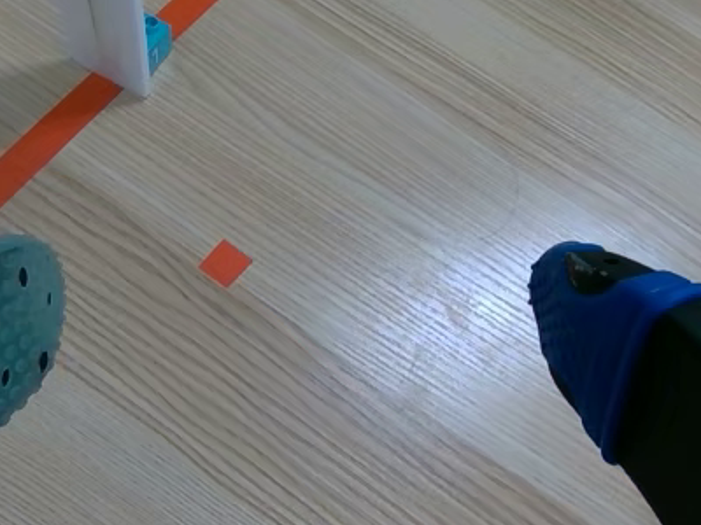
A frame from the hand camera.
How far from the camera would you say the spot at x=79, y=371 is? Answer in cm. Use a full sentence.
In camera coordinates, the spot at x=79, y=371 has a depth of 32 cm.
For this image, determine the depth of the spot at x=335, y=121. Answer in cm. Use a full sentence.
In this image, the depth of the spot at x=335, y=121 is roughly 39 cm.
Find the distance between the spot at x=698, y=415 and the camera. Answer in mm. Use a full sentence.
The distance from the camera to the spot at x=698, y=415 is 82 mm.
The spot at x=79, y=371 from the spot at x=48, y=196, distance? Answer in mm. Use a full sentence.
The distance of the spot at x=79, y=371 from the spot at x=48, y=196 is about 93 mm.
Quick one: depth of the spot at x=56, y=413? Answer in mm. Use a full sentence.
The distance from the camera to the spot at x=56, y=413 is 313 mm.
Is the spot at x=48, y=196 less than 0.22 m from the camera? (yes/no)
no
